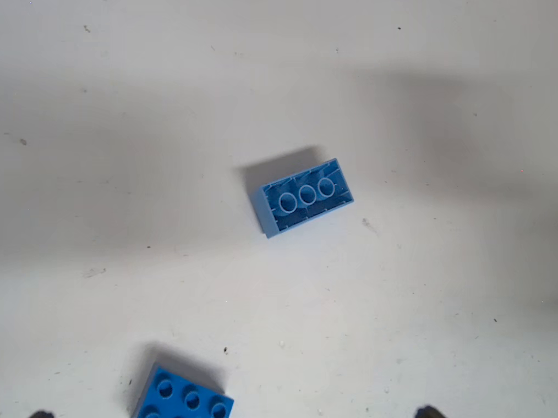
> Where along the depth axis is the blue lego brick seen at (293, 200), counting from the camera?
24.4 centimeters
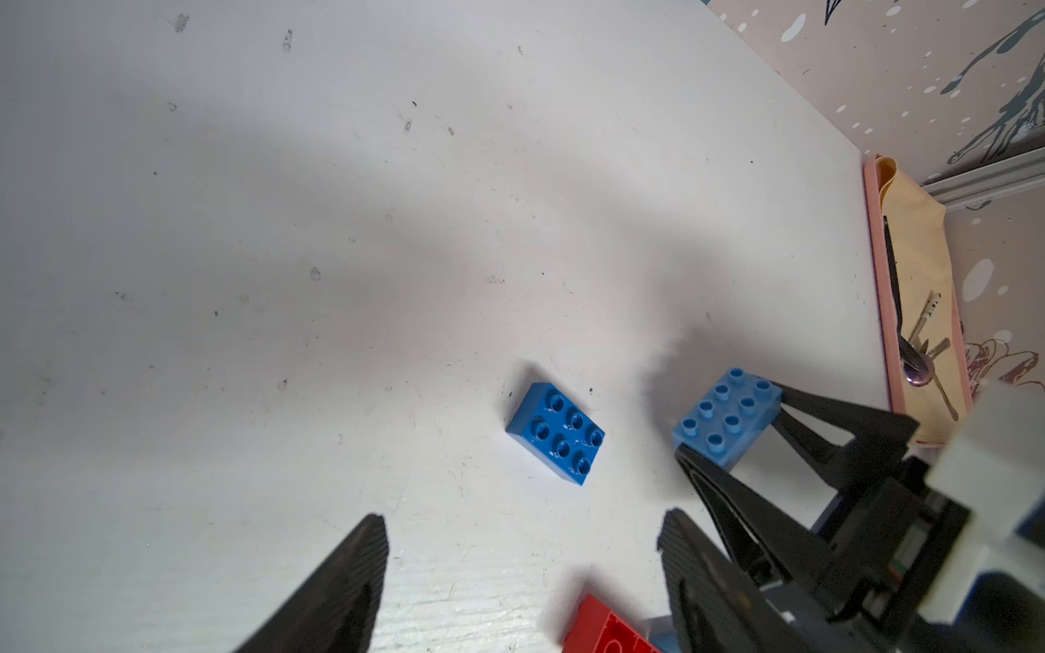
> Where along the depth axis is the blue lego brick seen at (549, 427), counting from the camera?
19.2 centimeters
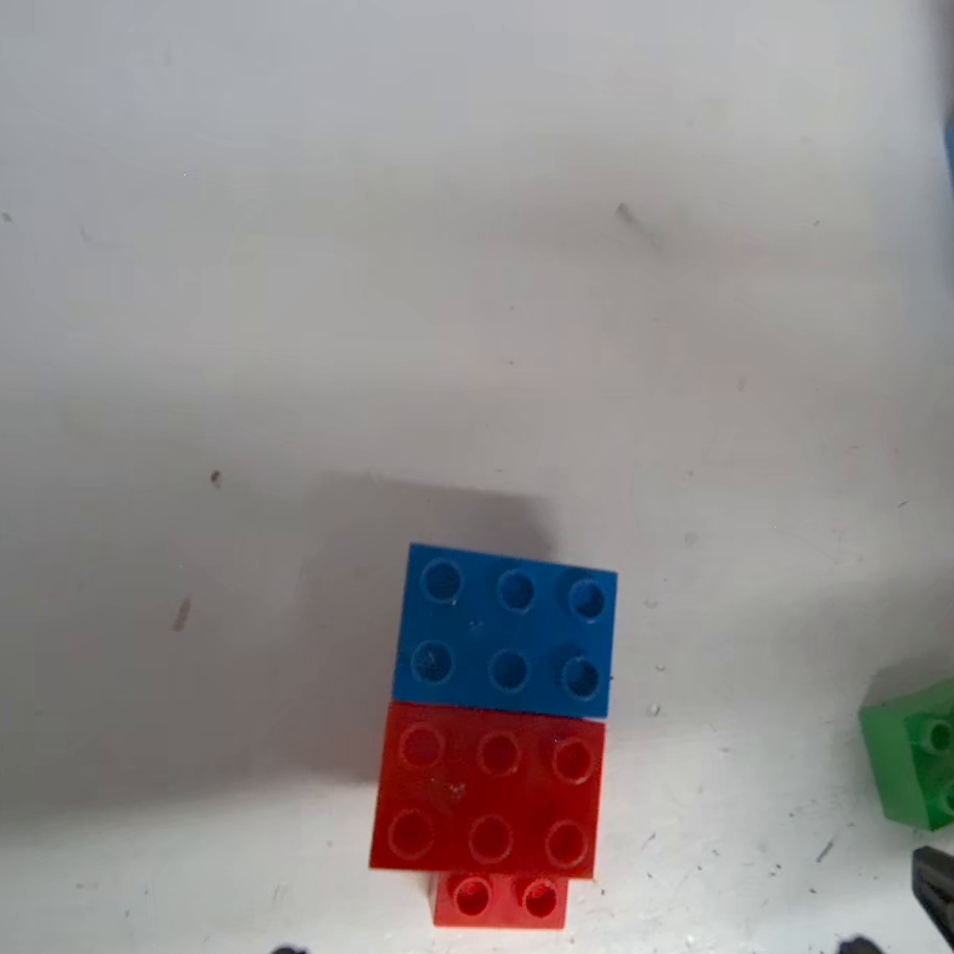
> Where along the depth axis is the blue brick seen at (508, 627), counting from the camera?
15.5 centimeters
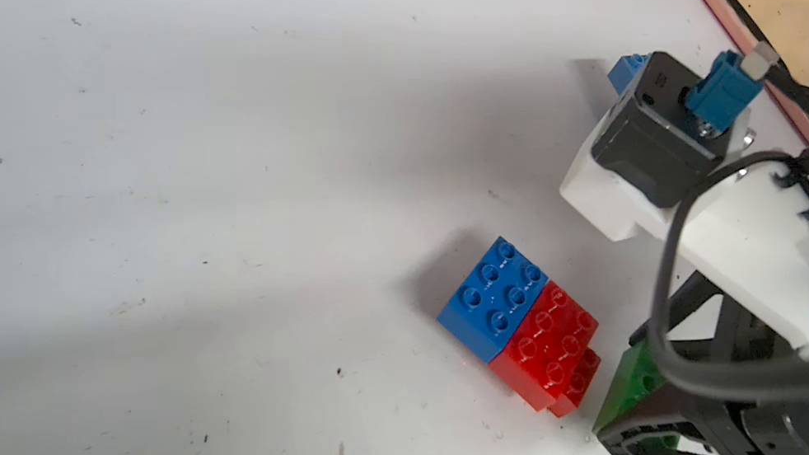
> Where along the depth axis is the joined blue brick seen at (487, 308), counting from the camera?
26.1 centimeters
